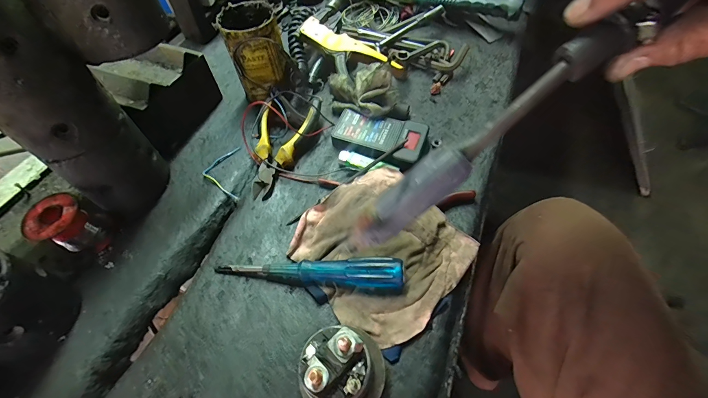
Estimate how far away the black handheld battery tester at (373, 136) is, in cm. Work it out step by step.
Opposite edges: (335, 124), (424, 150)
Actual span across the line of sight ≈ 12.2 cm
Span in the image = √((424 - 335)² + (150 - 124)²) = 93 px
Focal length ≈ 320 px
Depth = focal length · actual span / span in the image = 320 · 12.2 / 93 = 42.0 cm
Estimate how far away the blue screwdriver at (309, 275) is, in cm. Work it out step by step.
Opposite edges: (215, 271), (403, 271)
Actual span across the line of sight ≈ 18.7 cm
Span in the image = 403 - 215 = 188 px
Depth = focal length · actual span / span in the image = 320 · 18.7 / 188 = 31.8 cm
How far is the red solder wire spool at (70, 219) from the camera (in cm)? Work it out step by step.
Opposite edges: (22, 218), (110, 242)
Actual span across the line of sight ≈ 9.5 cm
Span in the image = √((110 - 22)² + (242 - 218)²) = 91 px
Depth = focal length · actual span / span in the image = 320 · 9.5 / 91 = 33.4 cm
